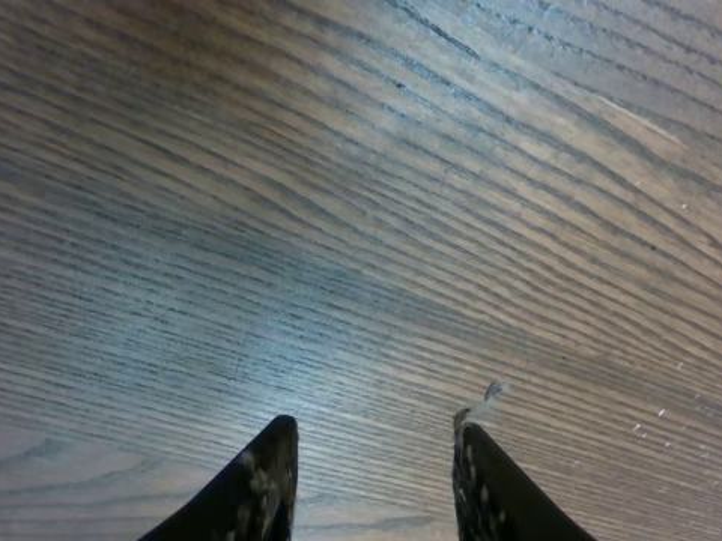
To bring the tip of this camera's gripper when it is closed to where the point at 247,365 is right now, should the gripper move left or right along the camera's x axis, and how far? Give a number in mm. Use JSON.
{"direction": "left", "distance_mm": 39}

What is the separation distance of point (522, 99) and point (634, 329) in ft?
0.299

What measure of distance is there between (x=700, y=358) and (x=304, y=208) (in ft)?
0.502

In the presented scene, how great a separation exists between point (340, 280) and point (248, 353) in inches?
1.50

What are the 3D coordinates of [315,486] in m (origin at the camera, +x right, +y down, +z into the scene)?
(-0.017, 0.081, 0.183)

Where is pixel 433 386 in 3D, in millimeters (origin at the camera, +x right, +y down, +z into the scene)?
(25, 40, 167)

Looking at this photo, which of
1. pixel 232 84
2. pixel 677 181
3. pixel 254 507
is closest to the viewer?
pixel 254 507

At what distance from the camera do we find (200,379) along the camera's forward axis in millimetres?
157

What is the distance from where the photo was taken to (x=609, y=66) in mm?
124

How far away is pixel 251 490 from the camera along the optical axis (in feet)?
0.216

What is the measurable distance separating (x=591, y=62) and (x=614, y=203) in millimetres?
42

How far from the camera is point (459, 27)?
0.385 feet

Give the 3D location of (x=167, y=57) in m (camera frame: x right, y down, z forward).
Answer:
(-0.045, -0.050, 0.115)

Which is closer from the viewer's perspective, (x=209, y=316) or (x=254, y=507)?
(x=254, y=507)

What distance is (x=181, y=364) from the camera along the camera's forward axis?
15.4cm

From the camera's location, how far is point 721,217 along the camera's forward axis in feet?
0.481

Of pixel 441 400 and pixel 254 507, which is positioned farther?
pixel 441 400

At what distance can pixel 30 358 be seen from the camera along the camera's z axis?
0.486 feet

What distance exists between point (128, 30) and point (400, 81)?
0.064m

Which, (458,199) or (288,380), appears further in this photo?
(288,380)

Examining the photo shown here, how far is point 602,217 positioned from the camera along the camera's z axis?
14.3 centimetres

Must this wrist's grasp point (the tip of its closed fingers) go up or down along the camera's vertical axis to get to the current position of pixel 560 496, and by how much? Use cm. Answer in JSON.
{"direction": "down", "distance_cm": 6.1}

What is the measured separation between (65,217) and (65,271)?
16mm

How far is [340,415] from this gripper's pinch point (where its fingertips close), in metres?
0.076

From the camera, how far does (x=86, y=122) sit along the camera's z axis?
0.120m

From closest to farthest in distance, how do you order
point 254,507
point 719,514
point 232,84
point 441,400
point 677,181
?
1. point 254,507
2. point 232,84
3. point 677,181
4. point 441,400
5. point 719,514

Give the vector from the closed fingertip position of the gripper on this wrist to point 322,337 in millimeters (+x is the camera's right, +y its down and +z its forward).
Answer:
(-15, -13, 59)
